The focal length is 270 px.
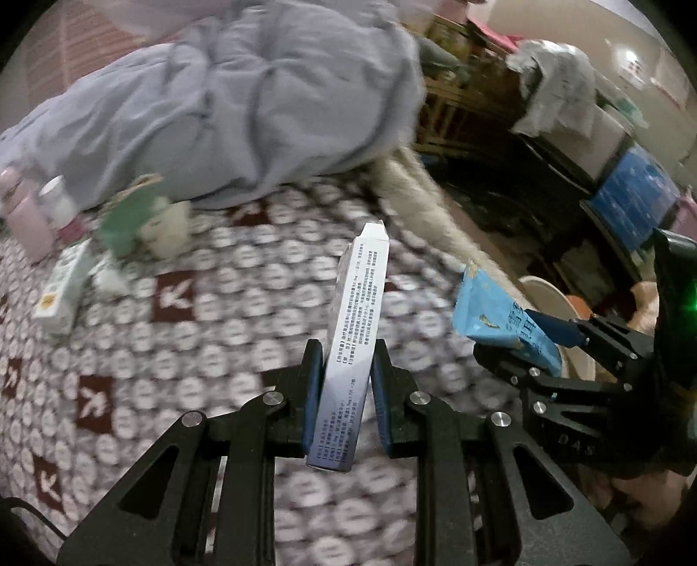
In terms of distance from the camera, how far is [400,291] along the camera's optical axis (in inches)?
10.02

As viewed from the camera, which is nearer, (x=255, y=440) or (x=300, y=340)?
(x=255, y=440)

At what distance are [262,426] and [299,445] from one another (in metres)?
0.01

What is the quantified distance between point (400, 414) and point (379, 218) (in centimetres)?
25.7

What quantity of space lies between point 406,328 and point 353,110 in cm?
23.7

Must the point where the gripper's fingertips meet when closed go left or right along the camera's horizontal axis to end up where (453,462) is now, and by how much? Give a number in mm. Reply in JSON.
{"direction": "right", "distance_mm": 27}

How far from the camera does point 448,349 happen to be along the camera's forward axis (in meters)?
0.22

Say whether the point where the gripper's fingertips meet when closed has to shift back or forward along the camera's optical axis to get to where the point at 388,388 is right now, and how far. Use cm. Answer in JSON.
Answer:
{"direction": "back", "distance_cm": 4.4}

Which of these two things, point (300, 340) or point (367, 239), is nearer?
point (367, 239)

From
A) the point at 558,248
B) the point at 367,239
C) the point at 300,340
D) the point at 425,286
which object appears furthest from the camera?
the point at 558,248

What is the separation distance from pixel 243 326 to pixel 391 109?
285 millimetres

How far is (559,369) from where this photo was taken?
13.1 centimetres

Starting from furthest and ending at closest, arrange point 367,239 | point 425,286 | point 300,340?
1. point 425,286
2. point 300,340
3. point 367,239

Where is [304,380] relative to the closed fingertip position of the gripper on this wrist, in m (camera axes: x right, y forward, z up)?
(-0.014, -0.039, 0.000)

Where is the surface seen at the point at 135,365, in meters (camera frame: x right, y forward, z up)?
(-0.188, 0.179, -0.073)

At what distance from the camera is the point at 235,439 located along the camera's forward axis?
60mm

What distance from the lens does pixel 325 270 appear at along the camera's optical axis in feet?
0.86

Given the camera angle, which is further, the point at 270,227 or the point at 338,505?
the point at 270,227

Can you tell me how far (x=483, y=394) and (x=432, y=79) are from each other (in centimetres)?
106.9

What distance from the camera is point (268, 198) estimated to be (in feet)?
0.99

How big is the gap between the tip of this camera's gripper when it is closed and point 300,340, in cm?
9.2

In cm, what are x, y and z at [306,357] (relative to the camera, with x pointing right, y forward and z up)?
(-1.6, 10.5, -2.9)

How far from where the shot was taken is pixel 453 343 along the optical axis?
0.22 metres

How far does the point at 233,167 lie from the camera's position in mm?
257

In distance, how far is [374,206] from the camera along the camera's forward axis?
31.3 centimetres

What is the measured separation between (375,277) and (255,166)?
0.751ft

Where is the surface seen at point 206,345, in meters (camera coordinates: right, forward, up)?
(-0.119, 0.206, -0.052)
